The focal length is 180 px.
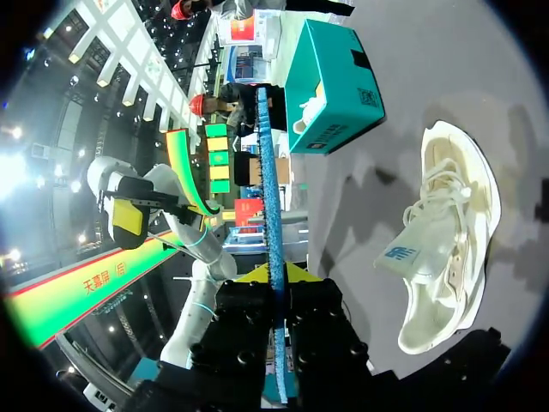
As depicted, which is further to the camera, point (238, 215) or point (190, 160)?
point (190, 160)

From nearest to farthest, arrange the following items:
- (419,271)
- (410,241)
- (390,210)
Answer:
(419,271), (410,241), (390,210)

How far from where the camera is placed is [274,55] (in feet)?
15.106

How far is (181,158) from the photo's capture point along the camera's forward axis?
6.621 m

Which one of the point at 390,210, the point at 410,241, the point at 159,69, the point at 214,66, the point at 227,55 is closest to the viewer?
the point at 410,241

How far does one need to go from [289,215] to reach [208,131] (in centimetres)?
598.3

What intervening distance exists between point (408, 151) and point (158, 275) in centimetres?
779.9

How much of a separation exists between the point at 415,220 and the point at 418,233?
0.028 metres

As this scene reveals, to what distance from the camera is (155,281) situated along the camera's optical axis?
17.164ft

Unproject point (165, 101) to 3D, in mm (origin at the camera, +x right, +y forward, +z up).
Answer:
(-4538, 5519, 3851)

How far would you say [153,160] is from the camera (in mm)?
5607

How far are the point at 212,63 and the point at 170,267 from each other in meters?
9.368

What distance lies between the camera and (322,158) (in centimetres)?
69.3

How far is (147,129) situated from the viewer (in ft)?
16.741

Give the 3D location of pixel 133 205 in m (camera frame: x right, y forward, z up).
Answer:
(-0.196, 0.189, -0.011)

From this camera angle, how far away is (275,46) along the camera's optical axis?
429.9cm

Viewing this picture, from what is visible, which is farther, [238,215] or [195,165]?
[195,165]

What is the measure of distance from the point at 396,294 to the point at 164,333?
8427 millimetres

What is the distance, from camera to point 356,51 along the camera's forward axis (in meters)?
0.301

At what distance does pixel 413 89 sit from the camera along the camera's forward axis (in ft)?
0.685

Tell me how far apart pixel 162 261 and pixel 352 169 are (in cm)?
732.0

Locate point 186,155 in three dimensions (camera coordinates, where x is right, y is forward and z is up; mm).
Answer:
(-3721, 6597, 1702)

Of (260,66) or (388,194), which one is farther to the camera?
(260,66)
